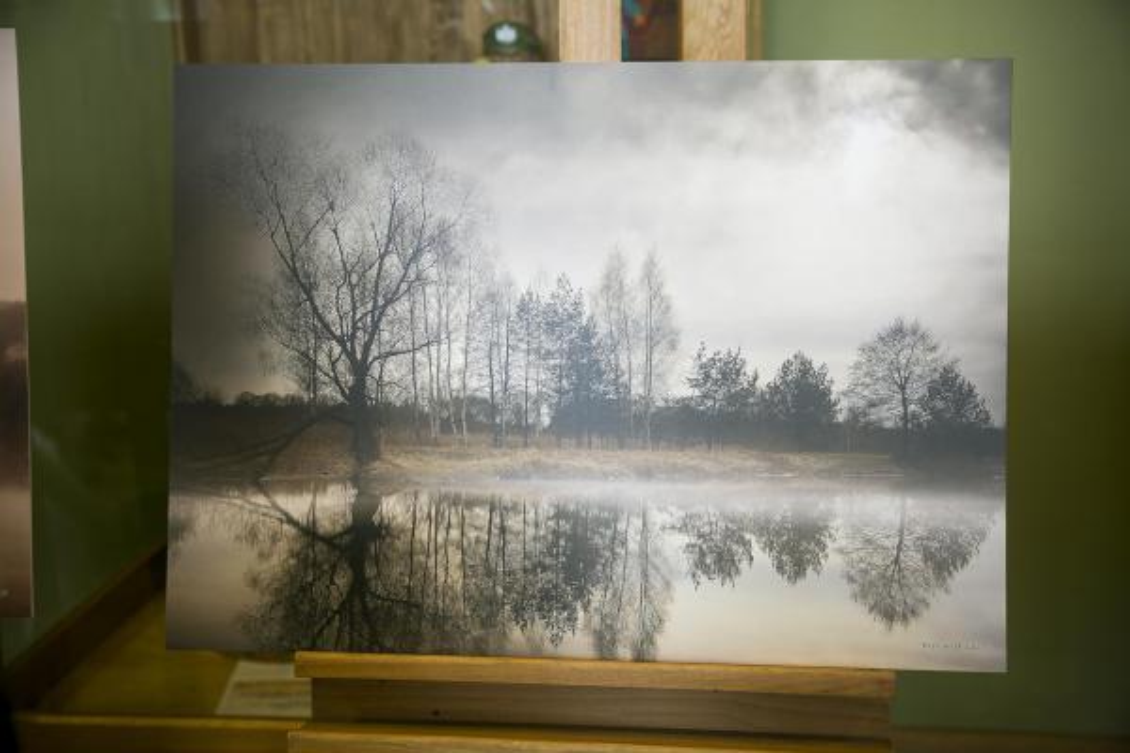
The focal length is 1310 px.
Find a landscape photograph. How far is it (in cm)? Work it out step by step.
Location: (592, 360)
Endpoints: (174, 354), (1004, 366)
Apparent span = sqrt((1004 - 174)**2 + (366 - 354)**2) = 830 px
Real span ~ 59.5 cm
Depth = focal length * real span / apparent span = 1310 * 59.5 / 830 = 93.9 cm
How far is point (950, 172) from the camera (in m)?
0.914
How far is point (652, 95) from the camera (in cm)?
92.4
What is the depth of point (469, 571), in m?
0.950
